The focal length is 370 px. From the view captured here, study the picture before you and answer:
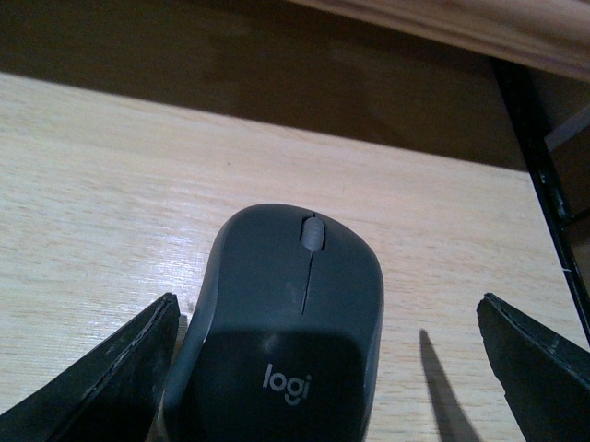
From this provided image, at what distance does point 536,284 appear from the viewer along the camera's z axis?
0.159 meters

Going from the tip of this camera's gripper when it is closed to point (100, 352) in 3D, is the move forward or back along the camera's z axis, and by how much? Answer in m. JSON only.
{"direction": "back", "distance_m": 0.026}

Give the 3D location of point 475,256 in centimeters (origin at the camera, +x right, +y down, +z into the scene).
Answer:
(7.8, 1.3, 15.8)

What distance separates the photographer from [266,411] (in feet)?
0.270

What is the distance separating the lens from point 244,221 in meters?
0.111

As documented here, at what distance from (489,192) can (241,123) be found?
0.124 m

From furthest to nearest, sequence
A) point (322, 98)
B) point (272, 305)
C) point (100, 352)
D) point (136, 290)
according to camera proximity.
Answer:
point (322, 98)
point (136, 290)
point (272, 305)
point (100, 352)

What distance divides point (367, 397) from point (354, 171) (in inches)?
3.91

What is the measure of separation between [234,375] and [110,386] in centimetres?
2.7

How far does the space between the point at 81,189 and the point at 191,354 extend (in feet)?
0.261

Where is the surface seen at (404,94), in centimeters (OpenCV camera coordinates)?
(5.9, -7.1, 19.9)

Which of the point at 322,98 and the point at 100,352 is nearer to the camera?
the point at 100,352

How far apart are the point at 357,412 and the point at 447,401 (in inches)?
2.10

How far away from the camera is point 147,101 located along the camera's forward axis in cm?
15.6

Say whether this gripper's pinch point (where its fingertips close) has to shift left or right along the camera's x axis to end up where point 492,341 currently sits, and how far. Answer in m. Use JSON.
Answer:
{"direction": "right", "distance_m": 0.043}

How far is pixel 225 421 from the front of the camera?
0.266ft

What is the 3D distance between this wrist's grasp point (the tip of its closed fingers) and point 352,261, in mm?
18

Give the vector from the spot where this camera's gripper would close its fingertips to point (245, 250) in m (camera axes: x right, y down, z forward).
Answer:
(-0.022, -0.016, 0.004)

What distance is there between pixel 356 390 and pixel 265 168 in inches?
3.74

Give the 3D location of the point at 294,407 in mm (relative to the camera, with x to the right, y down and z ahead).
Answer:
(0, 42, 84)

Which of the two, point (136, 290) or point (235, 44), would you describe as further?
point (235, 44)

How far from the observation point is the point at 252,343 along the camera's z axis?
0.292ft

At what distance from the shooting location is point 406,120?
190mm

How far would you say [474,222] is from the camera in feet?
0.550

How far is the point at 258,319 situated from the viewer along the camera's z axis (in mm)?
92

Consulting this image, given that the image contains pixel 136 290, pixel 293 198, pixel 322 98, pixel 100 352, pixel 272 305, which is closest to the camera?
pixel 100 352

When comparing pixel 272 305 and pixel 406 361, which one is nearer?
pixel 272 305
